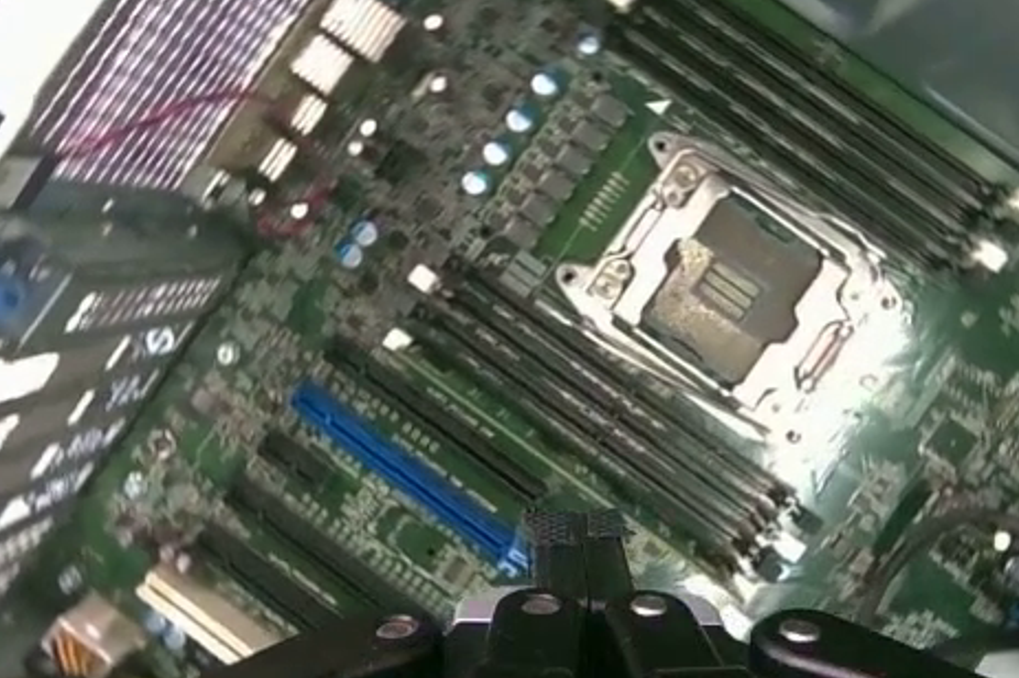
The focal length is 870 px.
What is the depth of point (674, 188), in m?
0.29
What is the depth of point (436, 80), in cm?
29.6
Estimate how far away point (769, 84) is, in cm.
29.8
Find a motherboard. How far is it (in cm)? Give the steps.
Location: (610, 243)
Endpoints: (217, 150), (852, 609)
Size in the image = √((852 − 217)² + (609 − 150)²) = 784 px
True size ≈ 26.3 cm
Depth = focal length × true size ÷ size in the image = 870 × 26.3 ÷ 784 = 29.2 cm
